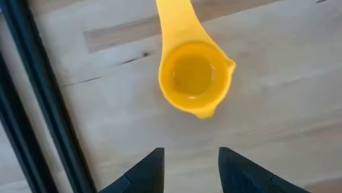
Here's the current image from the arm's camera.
Figure out whether the black frame rails at (49, 103) lies left or right of the hand. Format: JSON
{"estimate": "left"}
Figure out whether the yellow cup at (194, 76) lies left or right of the hand. Format: JSON
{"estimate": "right"}
As viewed from the wrist camera, by how much is the yellow cup at (194, 76) above or below the gripper's line? Give it in centimeters. Format: JSON Positive means down.
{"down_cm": -1.9}
